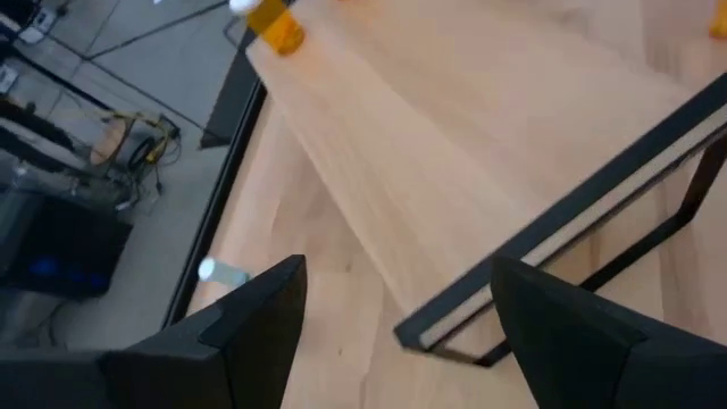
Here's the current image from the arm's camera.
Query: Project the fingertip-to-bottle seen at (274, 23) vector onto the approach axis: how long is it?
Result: 30.5 centimetres
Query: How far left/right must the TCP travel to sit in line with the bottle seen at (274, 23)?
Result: 10.2 centimetres left
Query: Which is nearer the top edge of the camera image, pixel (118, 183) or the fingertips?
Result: pixel (118, 183)
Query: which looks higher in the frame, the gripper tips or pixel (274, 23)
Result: pixel (274, 23)
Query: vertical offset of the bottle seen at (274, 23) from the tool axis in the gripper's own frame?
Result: 10.4 centimetres up
